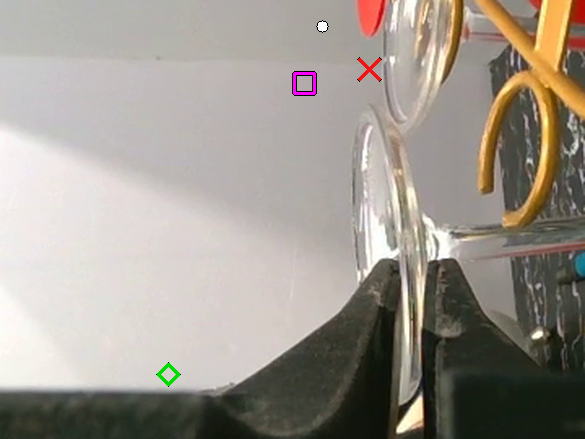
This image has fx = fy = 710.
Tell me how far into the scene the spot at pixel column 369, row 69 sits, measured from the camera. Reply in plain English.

Its depth is about 111.5 centimetres.

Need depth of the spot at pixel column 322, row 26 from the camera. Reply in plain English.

Roughly 100.1 centimetres from the viewpoint.

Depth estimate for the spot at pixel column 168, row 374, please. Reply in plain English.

About 101.4 centimetres.

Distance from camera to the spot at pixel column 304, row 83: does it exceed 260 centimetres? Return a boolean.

false

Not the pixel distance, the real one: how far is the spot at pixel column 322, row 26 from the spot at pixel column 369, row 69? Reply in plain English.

About 14.3 centimetres apart.

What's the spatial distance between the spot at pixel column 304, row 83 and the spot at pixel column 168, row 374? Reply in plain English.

Roughly 46.3 centimetres.

